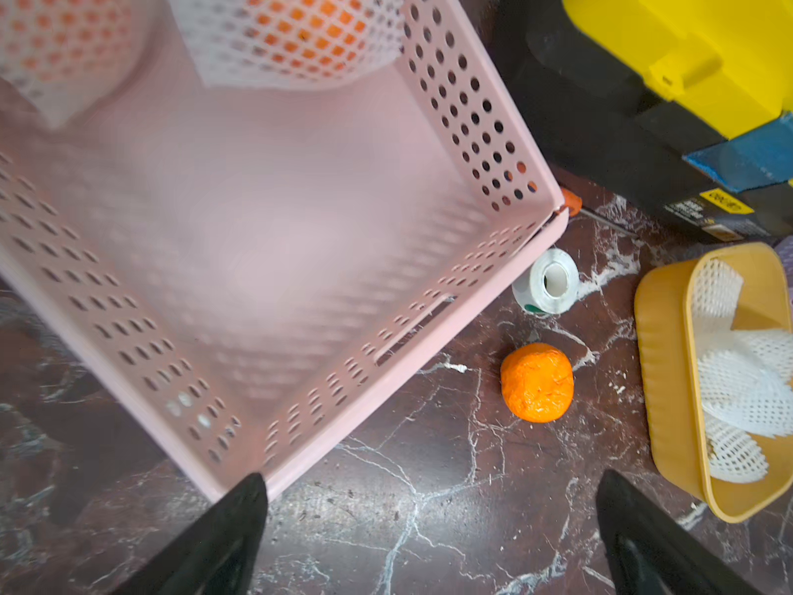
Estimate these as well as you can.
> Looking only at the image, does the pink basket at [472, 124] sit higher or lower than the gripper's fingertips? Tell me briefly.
In the image, the pink basket at [472, 124] appears higher than the gripper's fingertips.
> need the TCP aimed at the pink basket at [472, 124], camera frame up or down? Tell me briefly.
Shift up.
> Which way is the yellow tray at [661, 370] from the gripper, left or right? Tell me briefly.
Right.
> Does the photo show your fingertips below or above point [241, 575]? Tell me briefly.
The fingertips appear above point [241, 575] in the photo.
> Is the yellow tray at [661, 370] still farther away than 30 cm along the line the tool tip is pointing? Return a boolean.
false
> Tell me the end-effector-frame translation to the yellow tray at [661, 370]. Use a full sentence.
Shift 22.9 cm to the right, 12.2 cm down and 20.2 cm forward.
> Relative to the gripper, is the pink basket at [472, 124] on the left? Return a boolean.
false
